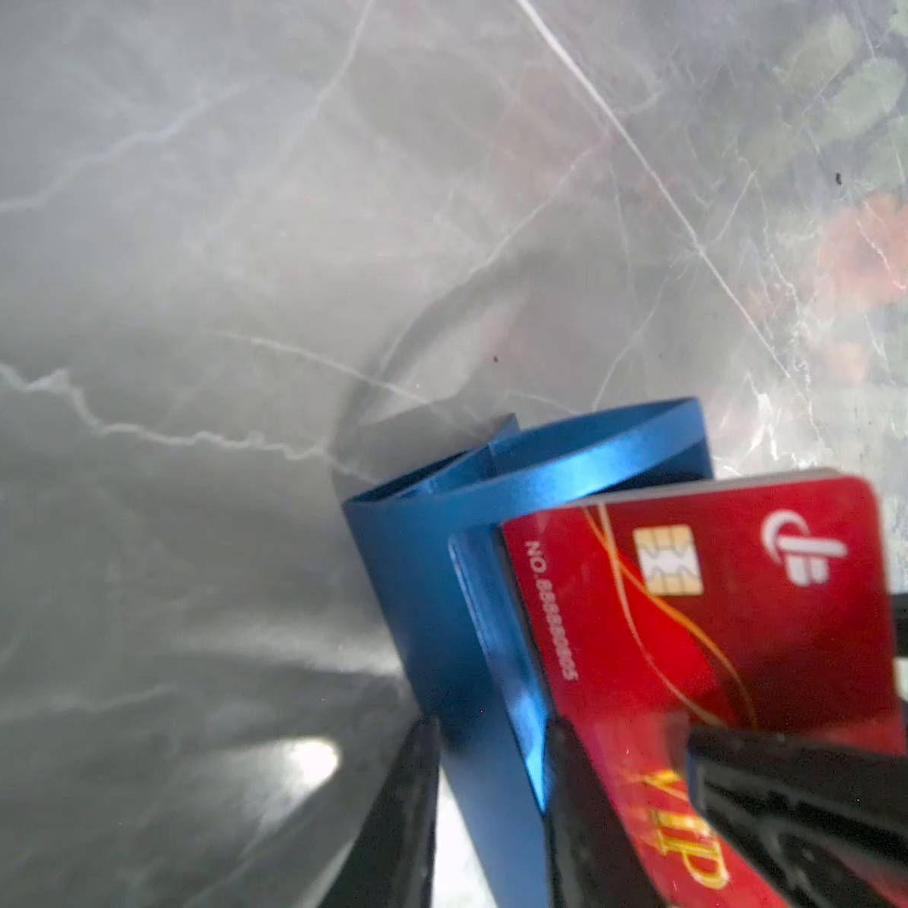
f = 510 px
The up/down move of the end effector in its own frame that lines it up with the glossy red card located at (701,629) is 0.032 metres up.
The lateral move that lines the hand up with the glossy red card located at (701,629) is 0.031 metres right.
